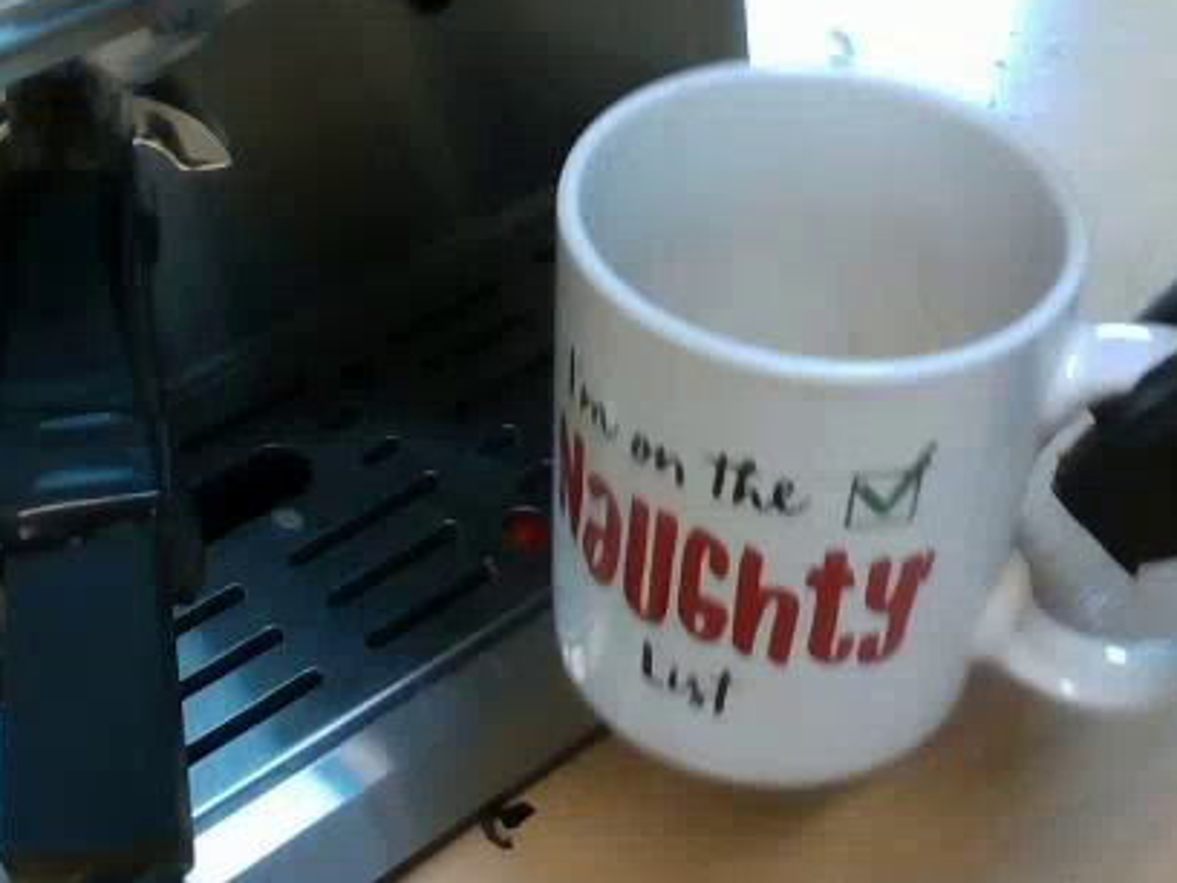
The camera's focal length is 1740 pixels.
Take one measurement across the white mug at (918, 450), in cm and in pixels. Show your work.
True size ~ 11.3 cm
Opposite edges: (918, 88), (918, 743)
Size in pixels = 743 - 88 = 655 px
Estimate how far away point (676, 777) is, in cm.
43.7
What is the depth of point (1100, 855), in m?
0.426
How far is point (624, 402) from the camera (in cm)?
26.0
